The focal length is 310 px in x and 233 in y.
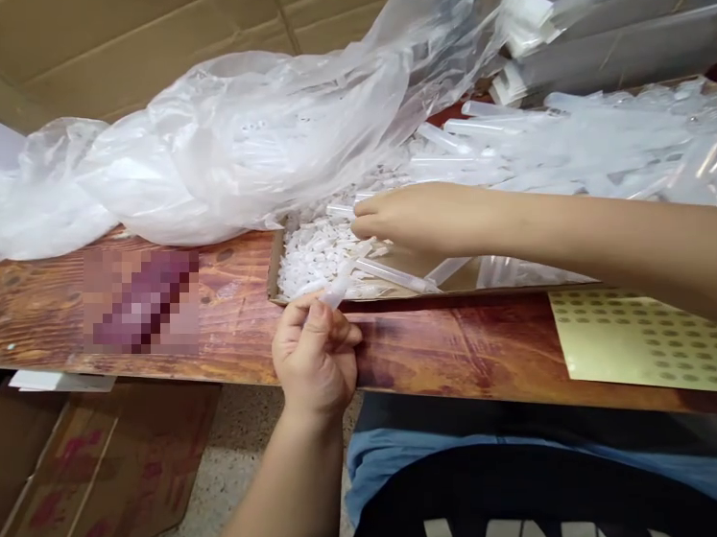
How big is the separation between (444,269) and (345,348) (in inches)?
5.28

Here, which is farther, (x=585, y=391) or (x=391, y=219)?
(x=585, y=391)

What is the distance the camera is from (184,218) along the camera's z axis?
34.6cm

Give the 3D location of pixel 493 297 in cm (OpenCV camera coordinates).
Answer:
(12.0, 3.5, 29.2)

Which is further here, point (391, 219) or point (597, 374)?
point (597, 374)

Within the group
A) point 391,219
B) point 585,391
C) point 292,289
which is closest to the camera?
point 391,219

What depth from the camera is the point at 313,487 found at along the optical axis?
0.230 metres

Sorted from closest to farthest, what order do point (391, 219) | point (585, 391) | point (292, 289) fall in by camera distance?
1. point (391, 219)
2. point (585, 391)
3. point (292, 289)

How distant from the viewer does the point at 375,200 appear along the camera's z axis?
0.238 meters

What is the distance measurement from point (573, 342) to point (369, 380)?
6.60 inches

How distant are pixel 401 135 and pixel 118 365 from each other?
484 mm

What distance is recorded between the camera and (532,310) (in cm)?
28.2

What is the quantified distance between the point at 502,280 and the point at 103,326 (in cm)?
49.2

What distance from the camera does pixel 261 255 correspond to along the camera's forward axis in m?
0.377

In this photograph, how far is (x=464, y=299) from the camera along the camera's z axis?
293mm

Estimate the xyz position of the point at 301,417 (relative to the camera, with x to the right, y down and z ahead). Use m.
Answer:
(-0.042, 0.144, 0.218)

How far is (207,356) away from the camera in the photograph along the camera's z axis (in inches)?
12.33

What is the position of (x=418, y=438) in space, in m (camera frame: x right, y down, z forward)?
(0.068, 0.258, 0.357)

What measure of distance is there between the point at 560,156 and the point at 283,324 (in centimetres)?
32.0

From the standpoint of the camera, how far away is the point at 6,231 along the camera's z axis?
44.3 centimetres

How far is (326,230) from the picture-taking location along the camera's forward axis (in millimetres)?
358

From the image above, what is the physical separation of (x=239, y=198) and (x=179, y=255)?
144mm
